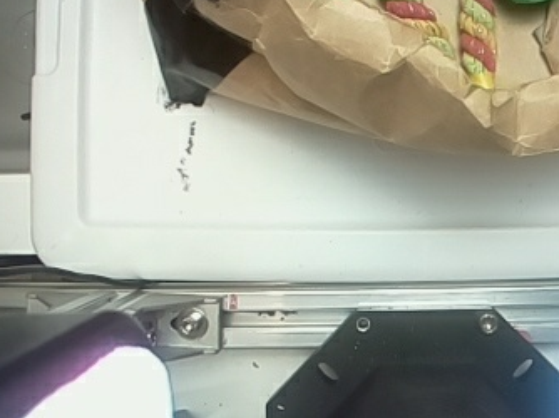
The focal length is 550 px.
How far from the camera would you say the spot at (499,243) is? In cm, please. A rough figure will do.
27 cm
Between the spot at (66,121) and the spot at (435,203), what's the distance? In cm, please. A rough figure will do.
20 cm
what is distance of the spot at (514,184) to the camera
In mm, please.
263 mm
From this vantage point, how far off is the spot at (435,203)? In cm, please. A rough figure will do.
27 cm
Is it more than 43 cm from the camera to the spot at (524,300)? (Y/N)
N
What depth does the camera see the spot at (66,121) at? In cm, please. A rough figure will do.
30 cm
